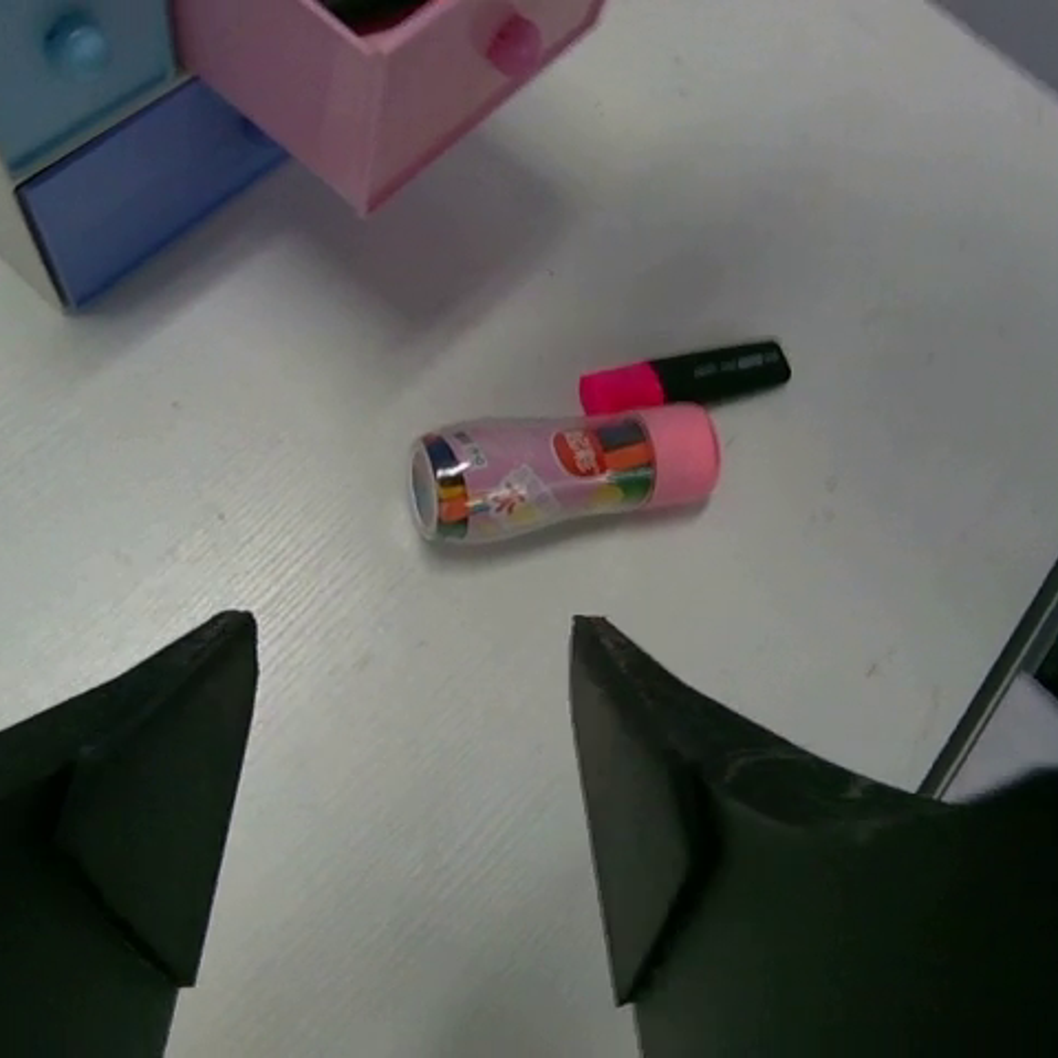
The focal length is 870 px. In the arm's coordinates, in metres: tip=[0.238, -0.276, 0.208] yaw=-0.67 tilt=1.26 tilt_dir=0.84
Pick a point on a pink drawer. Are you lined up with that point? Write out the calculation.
Pink drawer: at (364, 109)
Going straight down, the gripper lands at: (327, 765)
Offset right in the image ≈ -0.008 m (measured parallel to the ground, though from here the point appears right of the landing spot)
Offset up in the image ≈ 0.182 m
Image right, in the arm's axes = (cos(yaw), sin(yaw)) = (cos(-0.67), sin(-0.67)) = (0.784, -0.621)
Image up, in the arm's axes = (-sin(yaw), cos(yaw)) = (0.621, 0.784)
Move = offset right × image right + offset up × image up = -0.008 × (0.784, -0.621) + 0.182 × (0.621, 0.784) = (0.107, 0.148) m
Goal = tip + move = (0.238, -0.276) + (0.107, 0.148) = (0.345, -0.128) m
Distance to move = √(0.107² + 0.148²) = 0.183 m
Lined up (within 0.02 m)? 0.183 ≥ 0.02, so no
